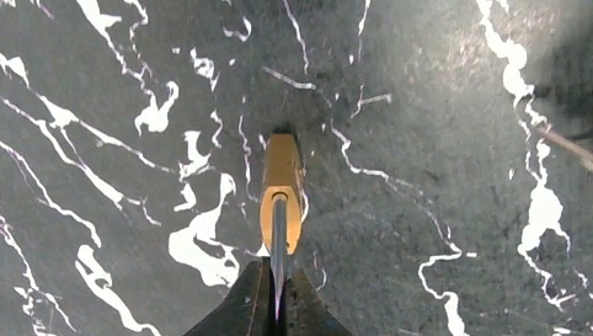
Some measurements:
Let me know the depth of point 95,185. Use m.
0.199 meters
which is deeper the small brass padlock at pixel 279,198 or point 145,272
point 145,272
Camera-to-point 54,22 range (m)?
0.165 meters
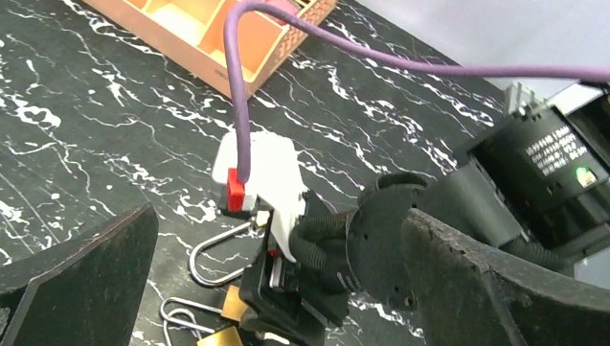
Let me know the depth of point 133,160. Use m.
0.429 meters
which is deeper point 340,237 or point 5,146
point 5,146
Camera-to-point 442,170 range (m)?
0.602 meters
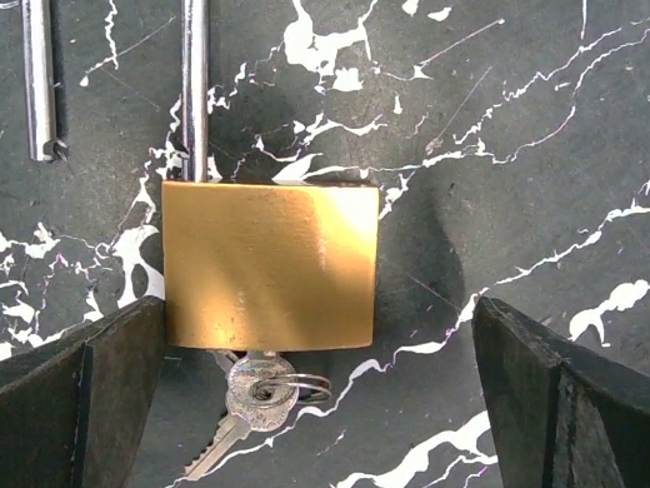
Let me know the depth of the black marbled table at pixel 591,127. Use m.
0.155 meters
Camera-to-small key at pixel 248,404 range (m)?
0.164 meters
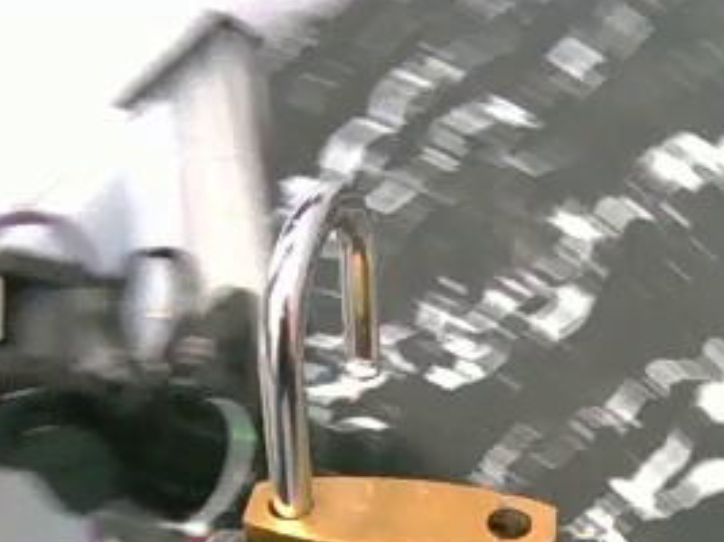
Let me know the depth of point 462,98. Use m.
0.577 meters
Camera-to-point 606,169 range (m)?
0.495 meters
